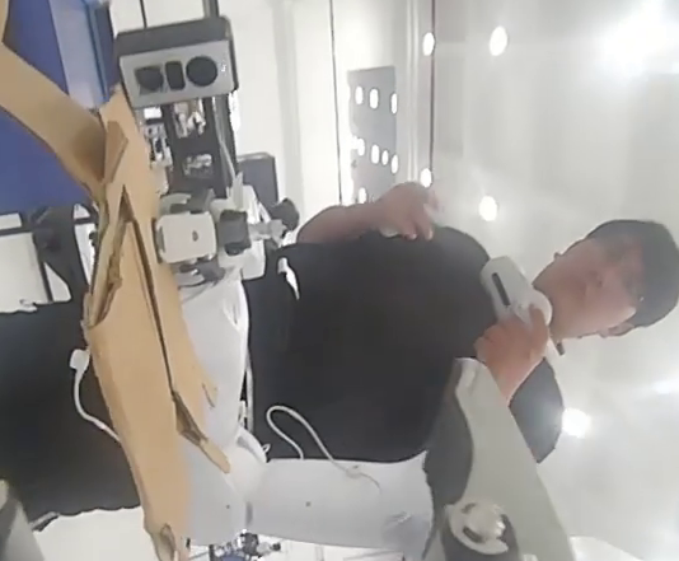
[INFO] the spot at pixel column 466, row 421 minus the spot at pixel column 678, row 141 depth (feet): -15.9
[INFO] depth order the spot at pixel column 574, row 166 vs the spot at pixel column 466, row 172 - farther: spot at pixel column 466, row 172
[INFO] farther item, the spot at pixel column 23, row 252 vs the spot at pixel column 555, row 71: spot at pixel column 555, row 71
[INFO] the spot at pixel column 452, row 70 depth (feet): 23.9
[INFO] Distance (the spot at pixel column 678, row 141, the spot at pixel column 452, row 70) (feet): 9.7
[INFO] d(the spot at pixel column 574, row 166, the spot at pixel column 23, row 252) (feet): 15.4
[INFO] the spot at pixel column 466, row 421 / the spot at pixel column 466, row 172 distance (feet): 24.1
